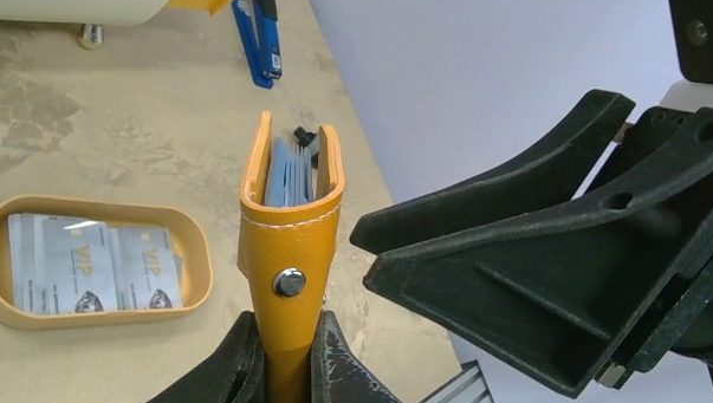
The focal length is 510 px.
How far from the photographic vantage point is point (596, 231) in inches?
6.66

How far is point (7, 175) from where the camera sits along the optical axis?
41.5 centimetres

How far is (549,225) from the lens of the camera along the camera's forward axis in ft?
0.534

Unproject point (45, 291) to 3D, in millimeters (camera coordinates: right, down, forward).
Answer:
(-243, 70, 375)

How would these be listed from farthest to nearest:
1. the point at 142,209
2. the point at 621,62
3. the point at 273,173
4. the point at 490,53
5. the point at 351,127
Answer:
the point at 351,127 > the point at 490,53 > the point at 621,62 > the point at 142,209 > the point at 273,173

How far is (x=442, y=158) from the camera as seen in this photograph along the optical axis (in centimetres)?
82.3

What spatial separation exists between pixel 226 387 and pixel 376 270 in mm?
89

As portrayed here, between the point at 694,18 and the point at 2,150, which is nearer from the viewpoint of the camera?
the point at 694,18

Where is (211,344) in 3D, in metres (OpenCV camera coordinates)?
(-0.146, 0.143, 0.491)

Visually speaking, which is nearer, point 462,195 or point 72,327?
point 462,195

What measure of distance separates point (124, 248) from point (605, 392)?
0.652 m

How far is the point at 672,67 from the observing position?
0.650 m

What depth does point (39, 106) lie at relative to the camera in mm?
463

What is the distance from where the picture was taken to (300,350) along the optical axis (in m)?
0.108

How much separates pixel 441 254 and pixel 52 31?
1.700 feet

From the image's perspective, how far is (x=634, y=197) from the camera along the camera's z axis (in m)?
0.159

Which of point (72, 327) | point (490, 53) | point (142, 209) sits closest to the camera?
point (72, 327)

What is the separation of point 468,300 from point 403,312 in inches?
23.22

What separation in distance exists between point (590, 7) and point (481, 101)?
0.178 meters

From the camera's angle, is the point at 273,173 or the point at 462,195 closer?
the point at 273,173

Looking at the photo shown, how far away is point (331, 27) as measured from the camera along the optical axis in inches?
36.97

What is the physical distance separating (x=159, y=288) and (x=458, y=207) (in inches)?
13.85

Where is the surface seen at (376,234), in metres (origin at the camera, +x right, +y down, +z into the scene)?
(0.008, 0.014, 0.205)
